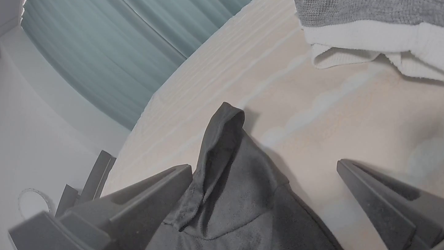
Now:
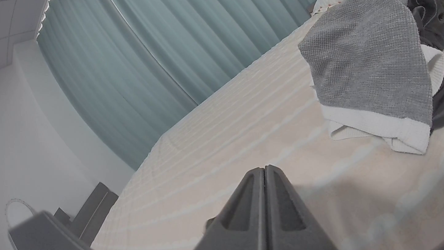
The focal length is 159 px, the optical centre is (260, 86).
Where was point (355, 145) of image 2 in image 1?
[347, 73]
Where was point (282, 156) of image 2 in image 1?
[255, 93]
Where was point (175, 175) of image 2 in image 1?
[158, 128]
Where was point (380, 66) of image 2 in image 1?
out of view
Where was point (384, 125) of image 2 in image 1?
[389, 37]
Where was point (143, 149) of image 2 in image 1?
[140, 110]
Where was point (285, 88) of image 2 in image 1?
[269, 24]
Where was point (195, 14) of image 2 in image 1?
out of view
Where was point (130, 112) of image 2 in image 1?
[121, 76]
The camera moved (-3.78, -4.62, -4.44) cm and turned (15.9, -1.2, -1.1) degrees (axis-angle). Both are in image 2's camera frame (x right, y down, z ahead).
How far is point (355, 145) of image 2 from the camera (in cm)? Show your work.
Same point in image 1: (347, 73)
Lens distortion: too large to triangulate
Depth by eye ≈ 16.8 cm
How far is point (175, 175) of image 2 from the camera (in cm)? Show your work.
Same point in image 1: (158, 128)
Lens distortion: too large to triangulate
Depth by eye ≈ 42.4 cm
